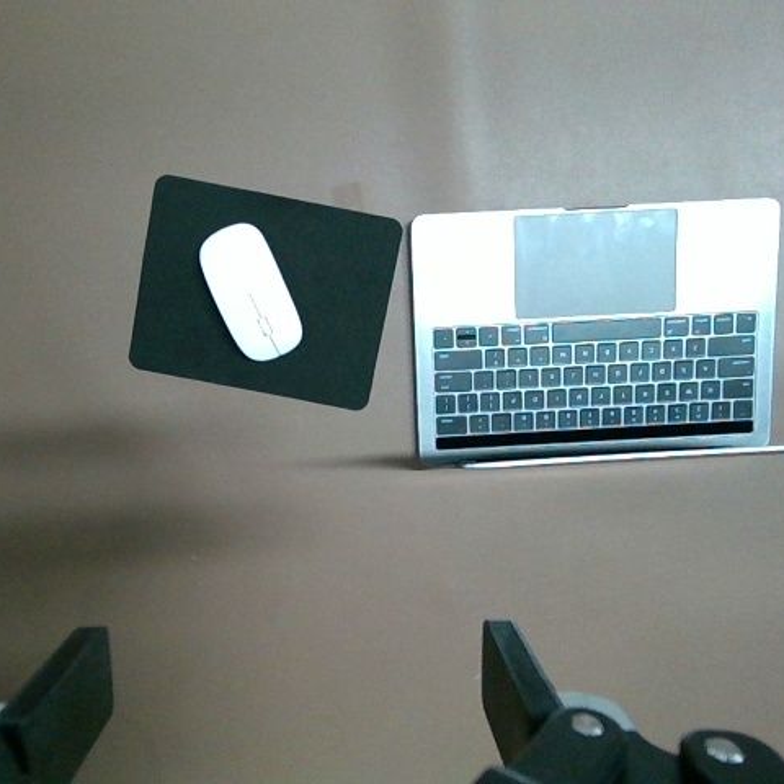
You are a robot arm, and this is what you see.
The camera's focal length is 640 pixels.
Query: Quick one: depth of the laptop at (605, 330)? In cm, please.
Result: 52.3 cm
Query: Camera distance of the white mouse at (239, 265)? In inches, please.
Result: 19.7 in
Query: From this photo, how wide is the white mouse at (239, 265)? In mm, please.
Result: 55 mm
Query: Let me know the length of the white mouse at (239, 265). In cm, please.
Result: 10.9 cm
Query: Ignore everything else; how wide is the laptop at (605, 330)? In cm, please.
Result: 20.4 cm
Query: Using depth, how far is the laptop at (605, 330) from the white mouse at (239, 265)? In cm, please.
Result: 30.4 cm
